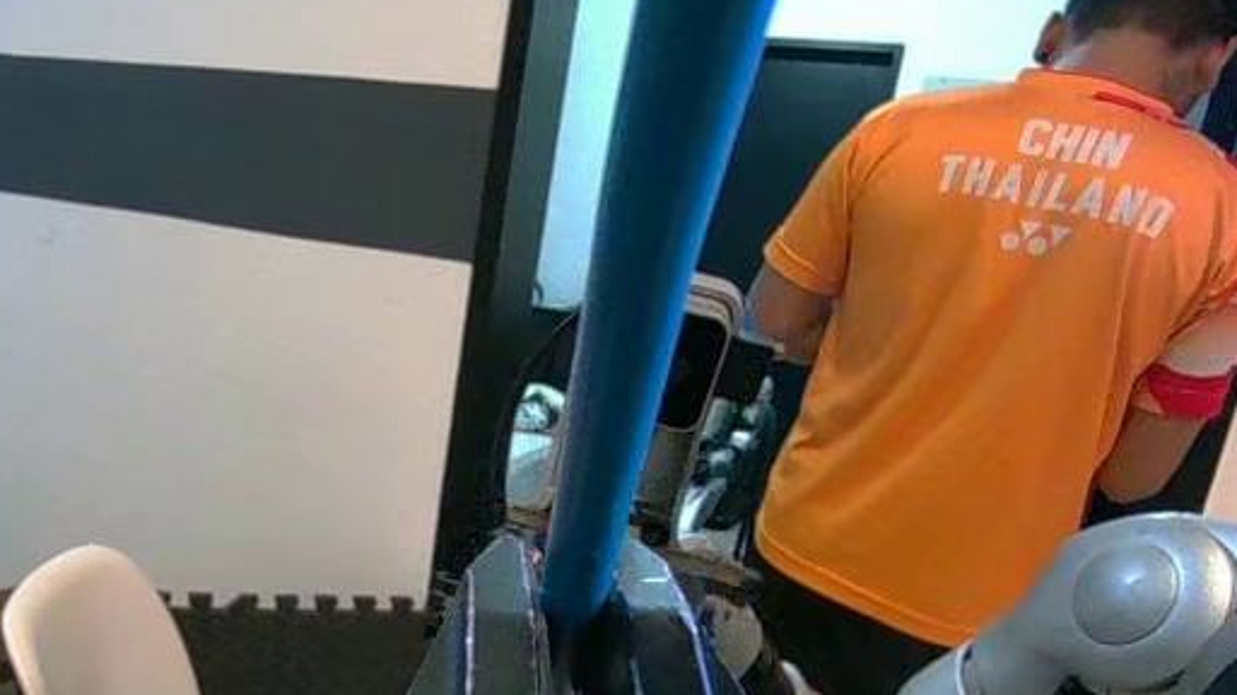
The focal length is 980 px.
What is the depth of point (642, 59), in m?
0.062
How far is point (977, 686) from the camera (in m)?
0.359
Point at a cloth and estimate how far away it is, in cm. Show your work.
Pixel: (1013, 244)
Endpoints: (796, 577), (1119, 85)
Span in the image = √((1119 - 796)² + (577 - 85)²) = 589 px
Actual span ≈ 58.0 cm
Depth = focal length · actual span / span in the image = 980 · 58.0 / 589 = 96.5 cm
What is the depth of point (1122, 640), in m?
0.305
